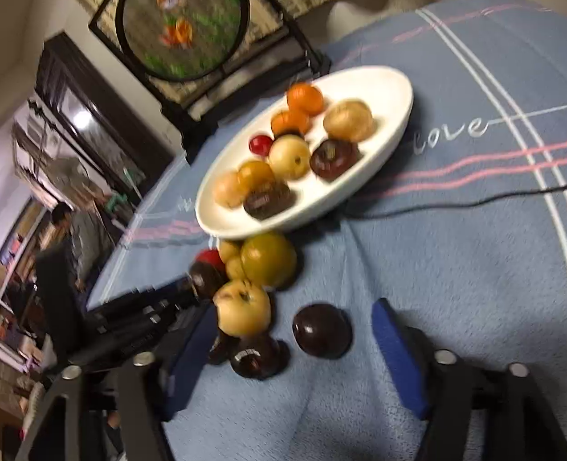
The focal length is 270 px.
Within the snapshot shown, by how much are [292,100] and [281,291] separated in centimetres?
23.6

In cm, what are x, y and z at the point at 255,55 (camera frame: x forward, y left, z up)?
(43.8, 5.6, 32.9)

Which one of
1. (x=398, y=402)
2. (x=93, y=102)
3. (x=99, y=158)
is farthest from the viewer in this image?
(x=99, y=158)

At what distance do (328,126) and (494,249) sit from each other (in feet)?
0.576

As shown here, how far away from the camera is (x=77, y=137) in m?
1.497

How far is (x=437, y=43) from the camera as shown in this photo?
254 mm

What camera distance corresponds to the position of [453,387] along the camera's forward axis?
5.4 centimetres

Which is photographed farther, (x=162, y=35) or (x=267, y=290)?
(x=162, y=35)

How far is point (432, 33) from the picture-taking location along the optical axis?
275 mm

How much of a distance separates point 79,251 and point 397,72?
86.88 inches

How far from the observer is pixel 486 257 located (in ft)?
0.361

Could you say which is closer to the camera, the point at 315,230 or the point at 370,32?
the point at 315,230

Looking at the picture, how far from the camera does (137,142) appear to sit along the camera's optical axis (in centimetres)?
148.2

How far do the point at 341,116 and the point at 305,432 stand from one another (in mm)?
237

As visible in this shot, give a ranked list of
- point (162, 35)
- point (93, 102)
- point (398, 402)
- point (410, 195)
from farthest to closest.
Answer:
point (93, 102) → point (162, 35) → point (410, 195) → point (398, 402)

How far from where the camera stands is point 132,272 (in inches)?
16.09

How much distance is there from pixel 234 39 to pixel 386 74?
336mm

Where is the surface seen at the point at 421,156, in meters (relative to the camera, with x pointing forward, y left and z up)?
(0.182, -0.103, 0.056)

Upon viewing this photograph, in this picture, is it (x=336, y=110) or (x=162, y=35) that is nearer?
(x=336, y=110)

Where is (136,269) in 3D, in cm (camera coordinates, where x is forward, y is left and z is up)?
(40.4, 24.4, -6.3)

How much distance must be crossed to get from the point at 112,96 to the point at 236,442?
6.100 feet

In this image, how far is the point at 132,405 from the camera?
0.052m

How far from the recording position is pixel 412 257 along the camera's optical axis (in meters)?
0.143
